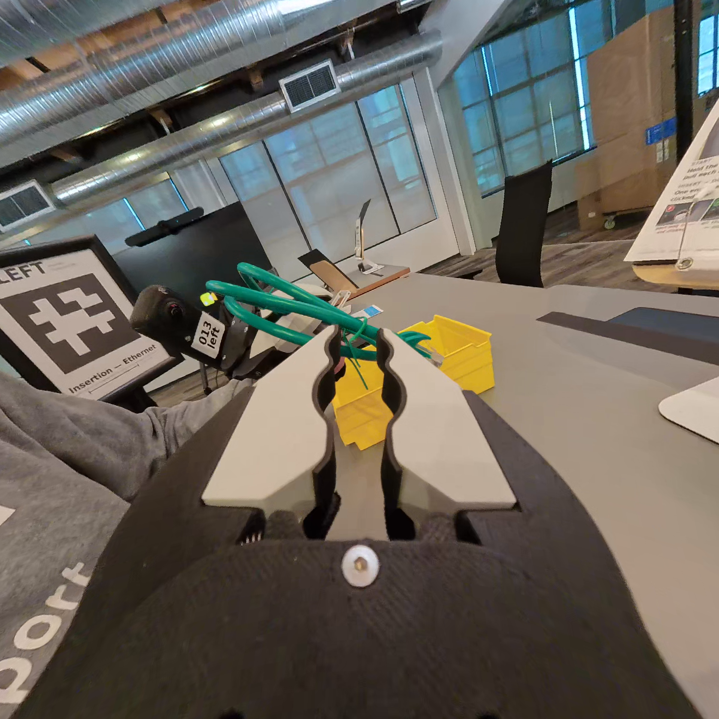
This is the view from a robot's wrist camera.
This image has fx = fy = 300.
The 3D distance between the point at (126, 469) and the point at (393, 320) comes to 95cm.
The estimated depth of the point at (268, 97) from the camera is 371cm.
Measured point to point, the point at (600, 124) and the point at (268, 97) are 369cm apart.
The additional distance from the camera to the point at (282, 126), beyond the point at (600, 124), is 140cm.
